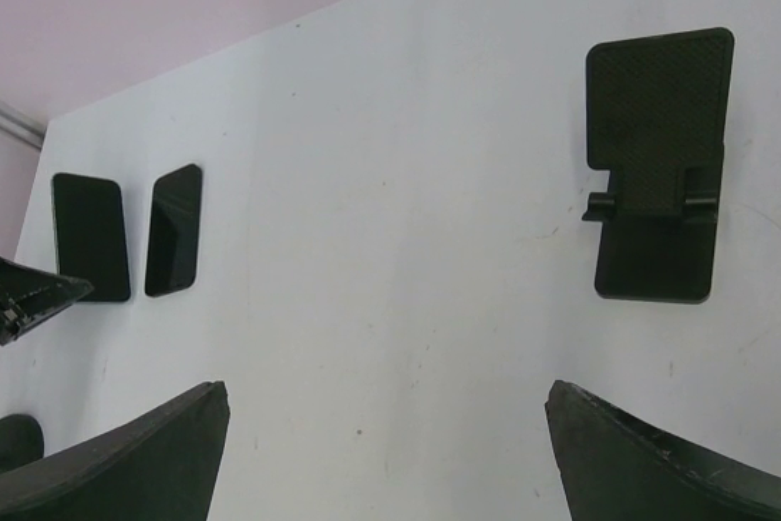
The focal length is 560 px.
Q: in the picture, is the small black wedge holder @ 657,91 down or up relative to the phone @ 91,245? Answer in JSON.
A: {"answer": "up"}
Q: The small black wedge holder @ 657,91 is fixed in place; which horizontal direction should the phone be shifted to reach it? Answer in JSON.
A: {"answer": "right"}
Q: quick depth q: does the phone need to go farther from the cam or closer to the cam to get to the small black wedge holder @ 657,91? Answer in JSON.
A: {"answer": "closer"}
